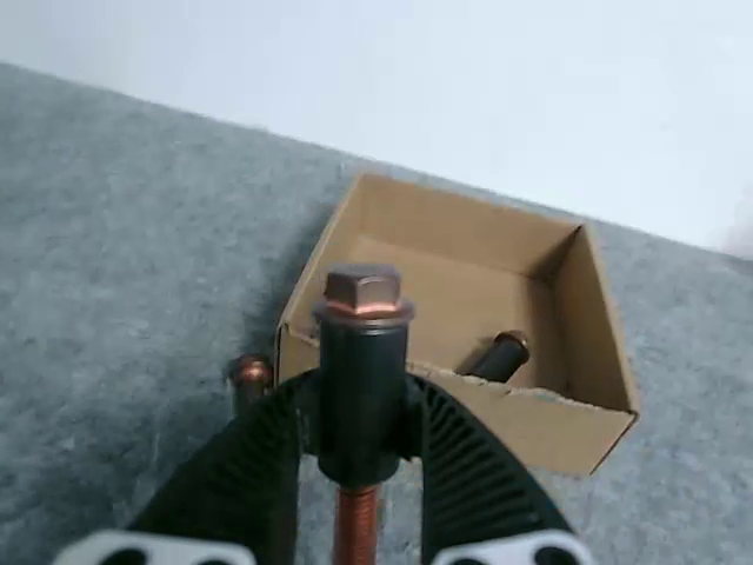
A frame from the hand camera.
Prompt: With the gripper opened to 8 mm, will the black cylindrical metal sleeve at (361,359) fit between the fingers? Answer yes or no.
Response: no

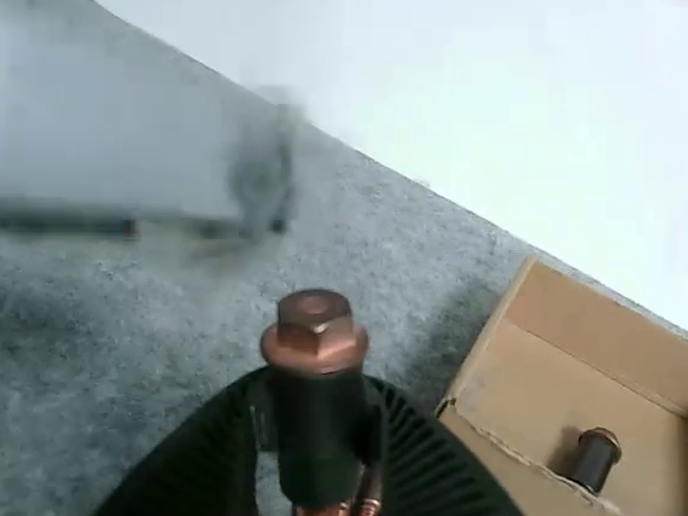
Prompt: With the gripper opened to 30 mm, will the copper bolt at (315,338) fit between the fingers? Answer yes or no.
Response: yes

